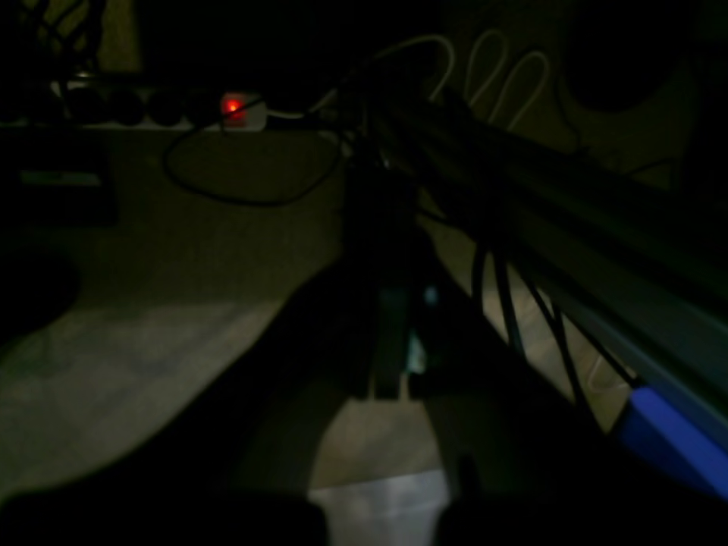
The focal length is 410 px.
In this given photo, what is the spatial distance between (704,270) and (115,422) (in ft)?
3.233

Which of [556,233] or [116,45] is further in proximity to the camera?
[116,45]

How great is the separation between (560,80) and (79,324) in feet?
3.049

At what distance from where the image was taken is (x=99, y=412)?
82.6 cm

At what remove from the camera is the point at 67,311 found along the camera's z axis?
71.6cm

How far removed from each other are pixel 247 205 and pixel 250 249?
8.1cm

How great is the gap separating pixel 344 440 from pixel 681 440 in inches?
36.94

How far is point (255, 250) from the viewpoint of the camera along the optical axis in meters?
0.729

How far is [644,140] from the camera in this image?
77.6 cm

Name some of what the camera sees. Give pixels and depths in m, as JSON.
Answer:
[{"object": "power strip", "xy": [117, 113], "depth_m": 0.479}]

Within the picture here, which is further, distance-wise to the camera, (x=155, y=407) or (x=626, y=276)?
(x=155, y=407)

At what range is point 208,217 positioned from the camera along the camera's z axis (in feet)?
2.249

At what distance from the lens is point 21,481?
0.868 metres

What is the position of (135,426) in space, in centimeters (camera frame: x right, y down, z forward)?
(-46.7, 31.5, 85.7)

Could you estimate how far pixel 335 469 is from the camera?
104.9 centimetres

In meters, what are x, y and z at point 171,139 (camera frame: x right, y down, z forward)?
(-0.280, -0.195, 0.615)

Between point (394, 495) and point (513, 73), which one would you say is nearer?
point (513, 73)

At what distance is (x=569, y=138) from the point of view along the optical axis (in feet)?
2.429
